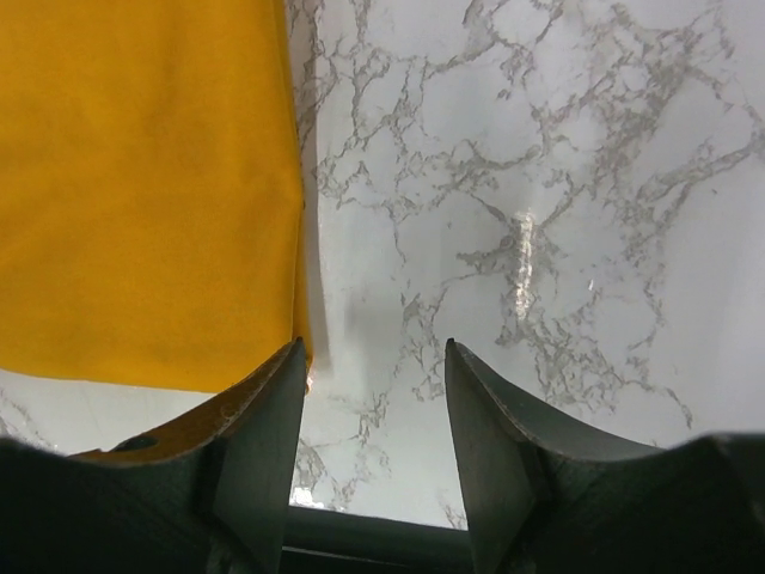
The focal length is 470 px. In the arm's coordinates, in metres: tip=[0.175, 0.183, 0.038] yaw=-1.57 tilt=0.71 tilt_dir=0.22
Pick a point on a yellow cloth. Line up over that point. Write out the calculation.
Yellow cloth: at (152, 194)
Going straight down, the gripper lands at: (388, 329)
Error right in the image ≈ -0.087 m
Error up in the image ≈ 0.051 m
Image right, in the arm's axes = (cos(yaw), sin(yaw)) = (cos(-1.57), sin(-1.57)) = (0.001, -1.000)
Image up, in the arm's axes = (-sin(yaw), cos(yaw)) = (1.000, 0.001)
Move = error right × image right + error up × image up = -0.087 × (0.001, -1.000) + 0.051 × (1.000, 0.001) = (0.051, 0.087) m
New position = tip + move = (0.175, 0.183) + (0.051, 0.087) = (0.226, 0.270) m
Distance to move = √(0.051² + 0.087²) = 0.101 m
Lined up before moving (within 0.02 m)? 0.101 ≥ 0.02, so no
